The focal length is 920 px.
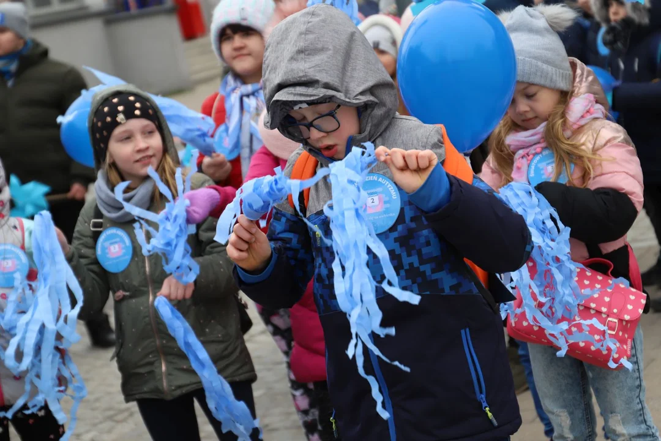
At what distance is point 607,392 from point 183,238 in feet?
5.15

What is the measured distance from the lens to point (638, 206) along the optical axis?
121 inches

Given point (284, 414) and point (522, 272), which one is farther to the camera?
point (284, 414)

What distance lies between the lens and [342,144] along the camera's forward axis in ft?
8.11

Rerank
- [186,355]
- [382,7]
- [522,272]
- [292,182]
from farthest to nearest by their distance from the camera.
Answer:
[382,7] > [186,355] > [522,272] > [292,182]

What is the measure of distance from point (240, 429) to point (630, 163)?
1652 millimetres

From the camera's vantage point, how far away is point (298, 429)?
470 centimetres

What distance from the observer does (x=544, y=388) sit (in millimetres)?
3348

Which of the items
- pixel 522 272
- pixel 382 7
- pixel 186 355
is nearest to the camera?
pixel 522 272

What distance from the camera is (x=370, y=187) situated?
2.41m

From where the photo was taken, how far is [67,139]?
14.5 feet

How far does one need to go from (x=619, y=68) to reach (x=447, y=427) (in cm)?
286

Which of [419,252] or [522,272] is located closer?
[419,252]

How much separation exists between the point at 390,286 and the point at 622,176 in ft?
3.60

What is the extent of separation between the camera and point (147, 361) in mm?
3523

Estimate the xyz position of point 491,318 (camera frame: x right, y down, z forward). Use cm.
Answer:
(44, 27, 252)

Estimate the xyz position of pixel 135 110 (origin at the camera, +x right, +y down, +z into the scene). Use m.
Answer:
(-0.78, -0.44, 3.68)

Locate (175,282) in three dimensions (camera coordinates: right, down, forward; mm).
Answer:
(-568, 227, 3375)

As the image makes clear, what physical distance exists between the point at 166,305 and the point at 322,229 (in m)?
1.04

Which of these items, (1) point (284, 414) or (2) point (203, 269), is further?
(1) point (284, 414)

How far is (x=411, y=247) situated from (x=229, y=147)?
196 cm

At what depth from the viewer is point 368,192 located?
95.0 inches

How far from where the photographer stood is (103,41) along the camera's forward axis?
15047mm
